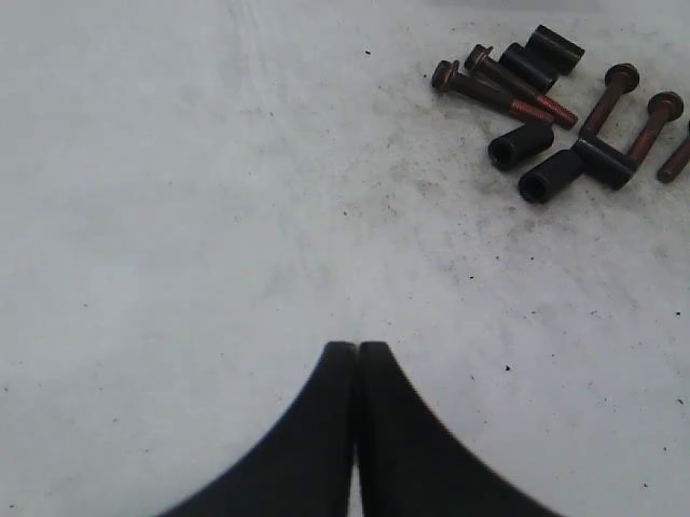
point <157, 249> distance from lens (centimeters): 20
camera range to point <74, 74> (centimeters): 24
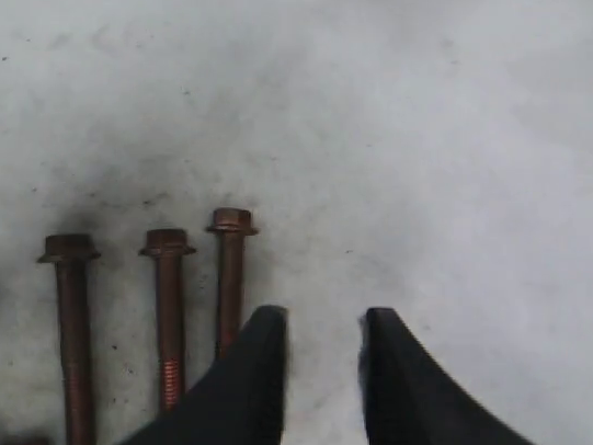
point <228, 206> distance from lens (centimeters): 22
camera range to point <394, 141> (centimeters): 25
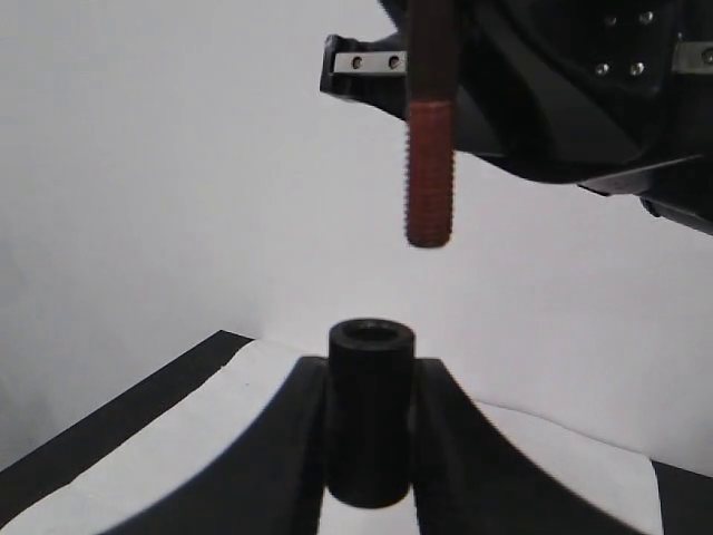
point <615, 502> distance from lens (centimeters): 61
camera range to point <631, 60> (centimeters): 13
